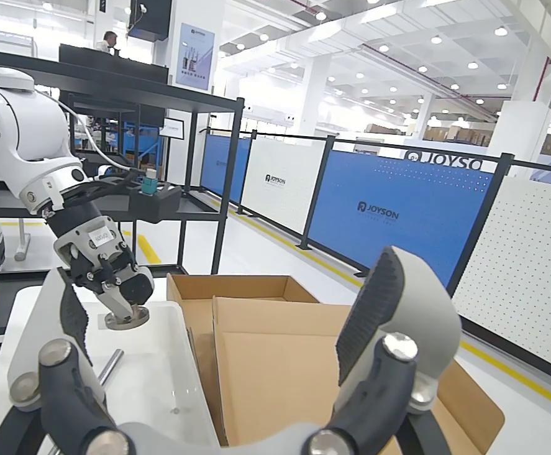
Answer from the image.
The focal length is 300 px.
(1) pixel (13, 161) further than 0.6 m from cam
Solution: No
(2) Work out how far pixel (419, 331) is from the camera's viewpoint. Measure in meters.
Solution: 0.082
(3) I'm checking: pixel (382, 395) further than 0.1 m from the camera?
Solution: No
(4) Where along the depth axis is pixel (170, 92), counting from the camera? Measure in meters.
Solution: 0.733
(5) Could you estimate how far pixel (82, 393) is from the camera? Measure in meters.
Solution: 0.063
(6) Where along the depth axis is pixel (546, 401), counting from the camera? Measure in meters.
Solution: 1.391
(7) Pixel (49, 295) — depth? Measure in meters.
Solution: 0.086
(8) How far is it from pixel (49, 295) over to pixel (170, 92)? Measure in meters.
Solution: 0.771
